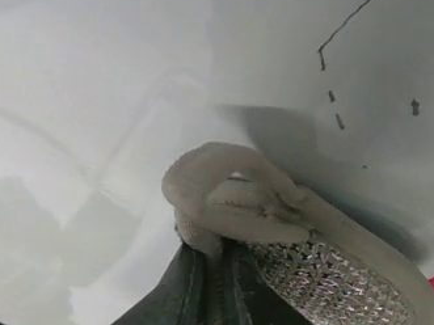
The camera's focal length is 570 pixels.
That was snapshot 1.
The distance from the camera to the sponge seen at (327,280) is 0.15 m.
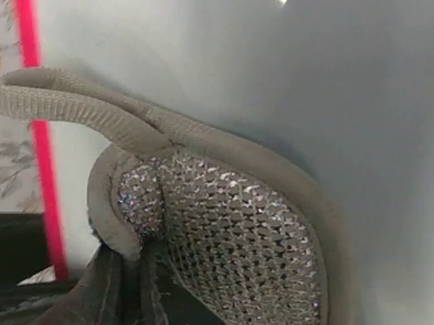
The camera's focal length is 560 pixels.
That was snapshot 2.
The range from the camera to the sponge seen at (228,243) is 0.13 m.
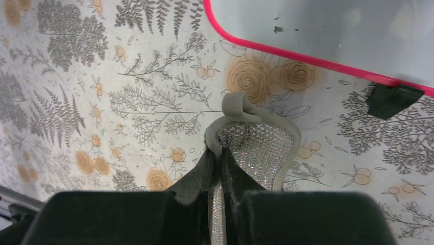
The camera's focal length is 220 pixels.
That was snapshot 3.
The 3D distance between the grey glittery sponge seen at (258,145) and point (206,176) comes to 0.07 m.
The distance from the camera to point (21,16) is 0.31 m.
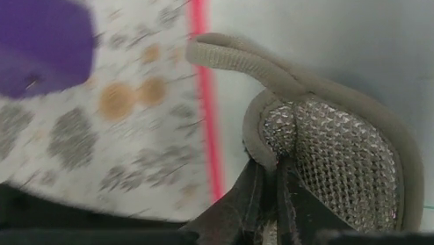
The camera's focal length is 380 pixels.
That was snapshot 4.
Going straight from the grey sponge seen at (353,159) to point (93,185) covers 0.31 m.
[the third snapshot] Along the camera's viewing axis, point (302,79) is 0.18 m out.
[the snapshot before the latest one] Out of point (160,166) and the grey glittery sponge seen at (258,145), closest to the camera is the grey glittery sponge seen at (258,145).
